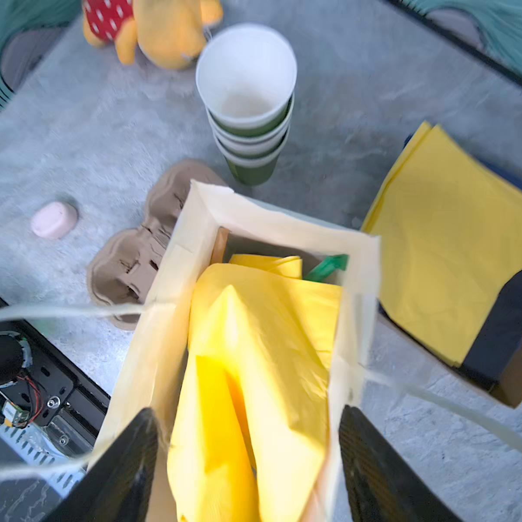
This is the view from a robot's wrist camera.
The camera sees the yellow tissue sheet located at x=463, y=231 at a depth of 36.1 centimeters.
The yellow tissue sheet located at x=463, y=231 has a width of 19.9 centimeters.
